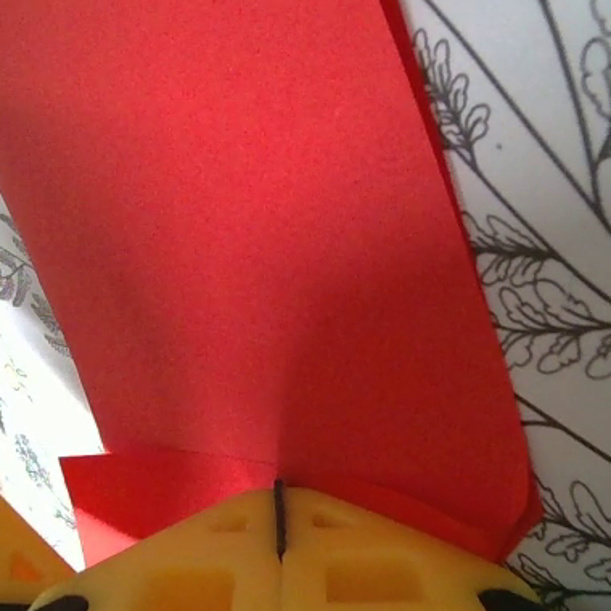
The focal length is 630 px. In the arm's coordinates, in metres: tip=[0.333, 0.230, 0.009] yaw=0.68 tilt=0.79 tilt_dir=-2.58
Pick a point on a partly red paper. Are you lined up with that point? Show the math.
Partly red paper: pixel (182, 76)
Spot straight below the gripper: (289, 515)
Error right in the image ≈ -0.015 m
Error up in the image ≈ 0.062 m
Image right, in the arm's axes = (cos(yaw), sin(yaw)) = (cos(0.68), sin(0.68)) = (0.778, 0.629)
Image up, in the arm's axes = (-sin(yaw), cos(yaw)) = (-0.629, 0.778)
Move = error right × image right + error up × image up = -0.015 × (0.778, 0.629) + 0.062 × (-0.629, 0.778) = (-0.051, 0.039) m
Target = tip + move = (0.333, 0.230) + (-0.051, 0.039) = (0.282, 0.269) m
Length of the move = √((-0.051)² + 0.039²) = 0.064 m
Lined up (within 0.02 m)? 0.064 ≥ 0.02, so no
